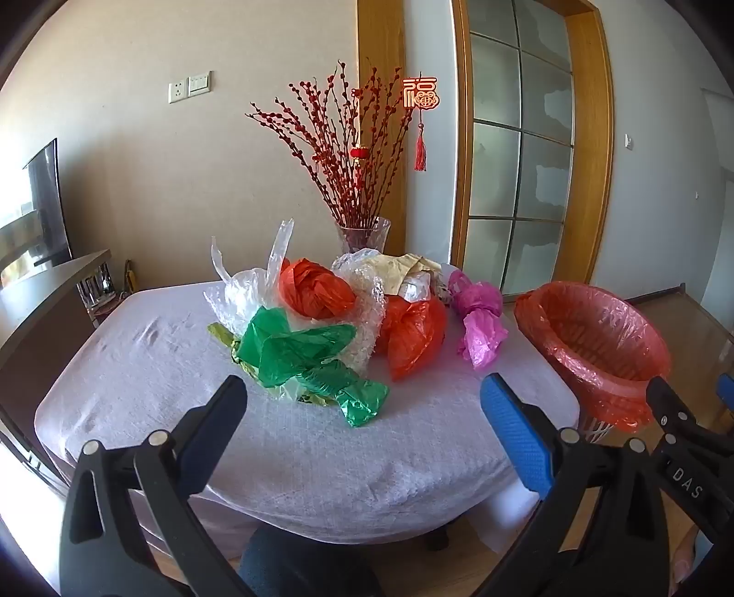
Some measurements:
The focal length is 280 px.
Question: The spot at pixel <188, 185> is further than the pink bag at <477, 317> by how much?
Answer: 20.9 inches farther.

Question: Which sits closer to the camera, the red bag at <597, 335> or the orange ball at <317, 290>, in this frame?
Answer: The orange ball.

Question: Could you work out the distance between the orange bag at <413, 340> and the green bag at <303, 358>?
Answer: The distance is about 4.2 inches.

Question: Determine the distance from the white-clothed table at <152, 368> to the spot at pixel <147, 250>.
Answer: roughly 35.8 inches

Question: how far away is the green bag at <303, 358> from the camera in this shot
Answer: Estimated at 8.8 inches.

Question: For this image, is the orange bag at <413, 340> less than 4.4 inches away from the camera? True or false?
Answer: False.

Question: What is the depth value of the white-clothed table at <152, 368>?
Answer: I'd estimate 10.8 inches.

